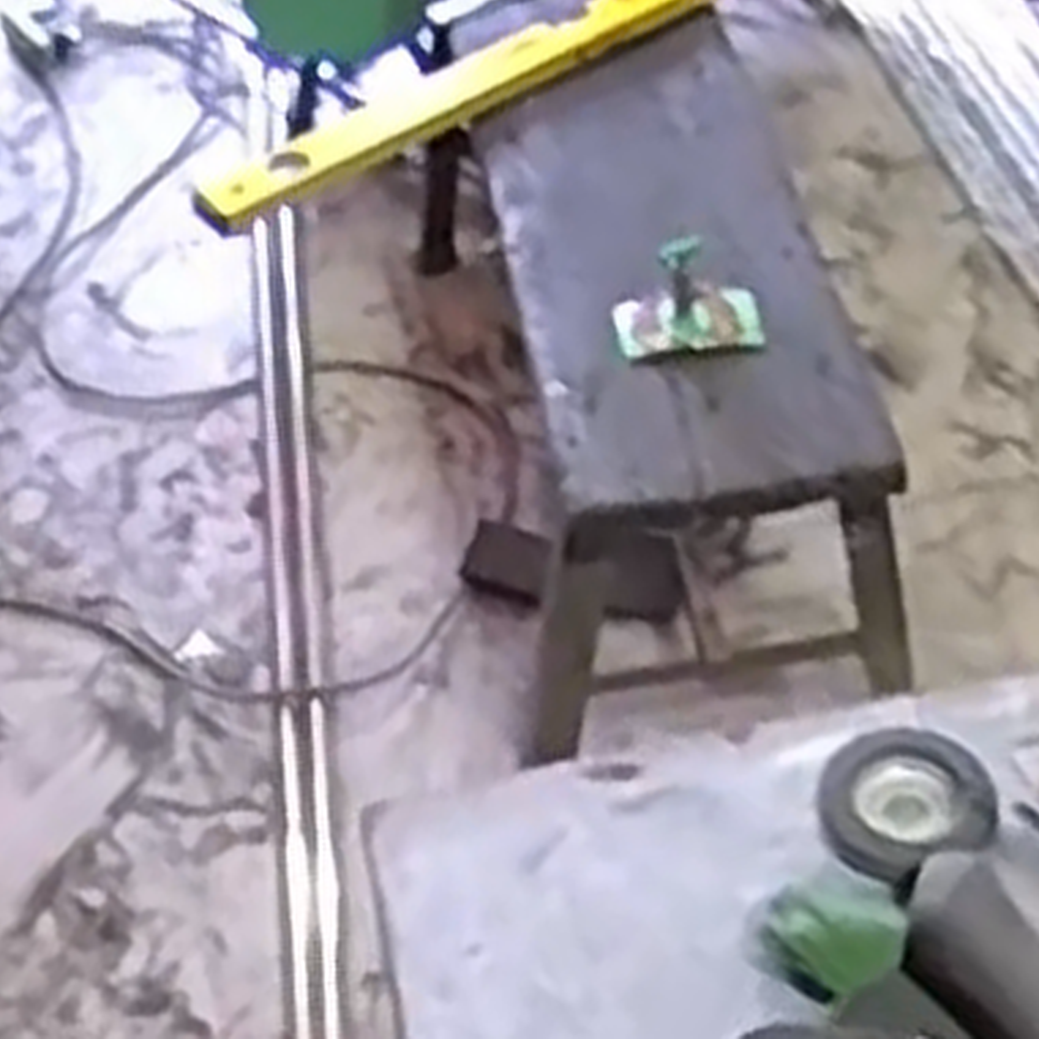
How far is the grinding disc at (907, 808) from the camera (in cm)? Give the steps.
Endpoints: (817, 808), (999, 808)
Actual span ≈ 6.4 cm
Span in pixels = 999 - 817 = 182 px
Focal length ≈ 2120 px
Distance from the camera = focal length × actual span / span in pixels = 2120 × 6.4 / 182 = 74.5 cm
